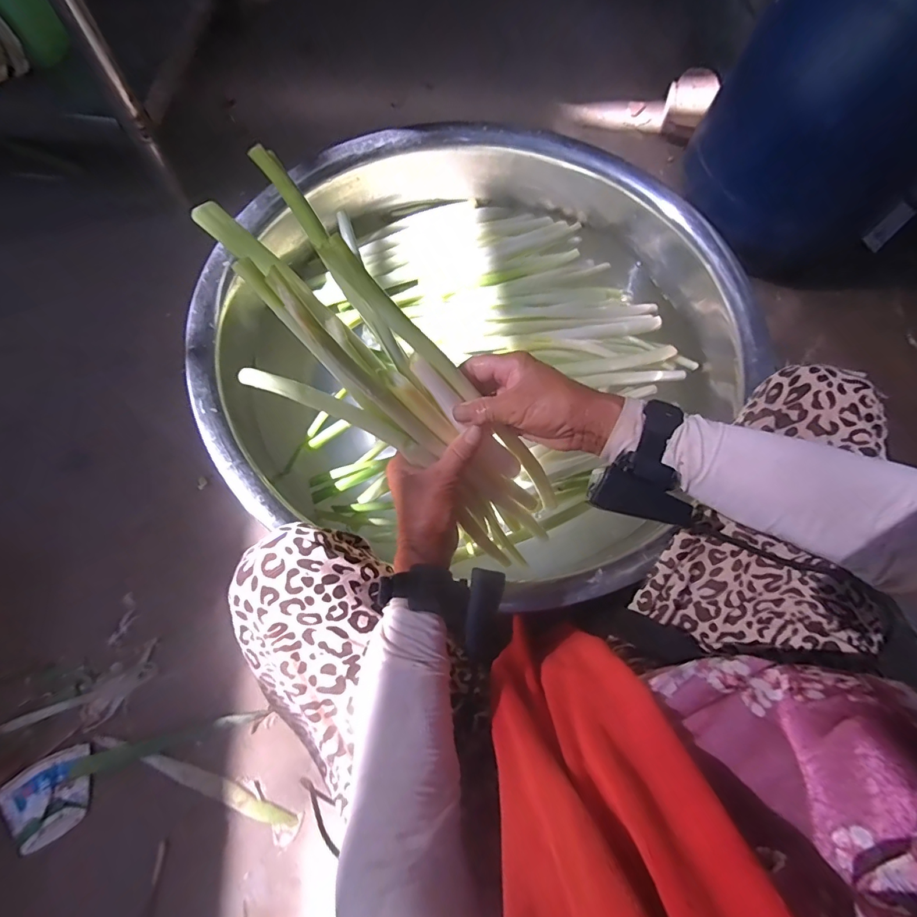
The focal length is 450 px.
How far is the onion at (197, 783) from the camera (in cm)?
61.3
